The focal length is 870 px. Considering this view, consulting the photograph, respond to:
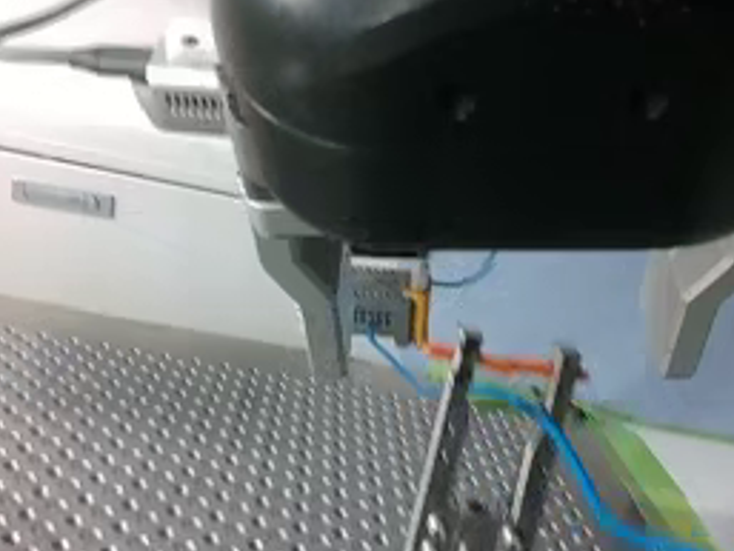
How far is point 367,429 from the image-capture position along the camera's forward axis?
55.4 cm

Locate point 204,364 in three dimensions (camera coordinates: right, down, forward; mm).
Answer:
(-112, 61, 608)

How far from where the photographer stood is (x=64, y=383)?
53.3 centimetres

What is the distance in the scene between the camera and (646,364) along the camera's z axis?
2.575ft

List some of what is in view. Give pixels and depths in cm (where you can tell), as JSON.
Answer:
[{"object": "blue cable", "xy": [581, 478]}, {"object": "connector", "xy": [384, 298]}, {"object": "forked clip post", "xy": [441, 463], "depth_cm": 20.6}]

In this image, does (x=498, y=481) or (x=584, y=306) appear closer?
(x=498, y=481)

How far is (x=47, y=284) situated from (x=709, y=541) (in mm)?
875

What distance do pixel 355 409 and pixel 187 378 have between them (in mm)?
112

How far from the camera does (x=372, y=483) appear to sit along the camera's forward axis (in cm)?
48.6

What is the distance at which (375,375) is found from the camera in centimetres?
65.6

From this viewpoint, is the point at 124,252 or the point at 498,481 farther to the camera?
the point at 124,252

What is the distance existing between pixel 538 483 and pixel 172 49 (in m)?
0.177

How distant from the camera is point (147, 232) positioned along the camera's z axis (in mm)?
1106

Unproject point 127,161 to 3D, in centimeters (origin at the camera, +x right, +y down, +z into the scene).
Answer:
(-29.2, -13.9, 110.1)

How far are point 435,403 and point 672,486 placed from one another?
17.3 cm

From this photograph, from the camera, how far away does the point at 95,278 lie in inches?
43.95

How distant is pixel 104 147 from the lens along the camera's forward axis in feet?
3.655

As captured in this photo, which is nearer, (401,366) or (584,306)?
(401,366)
